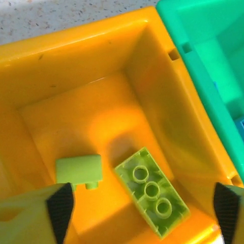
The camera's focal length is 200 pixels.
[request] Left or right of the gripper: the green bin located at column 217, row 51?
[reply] That's right.
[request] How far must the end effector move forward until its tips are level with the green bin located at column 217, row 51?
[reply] 172mm.
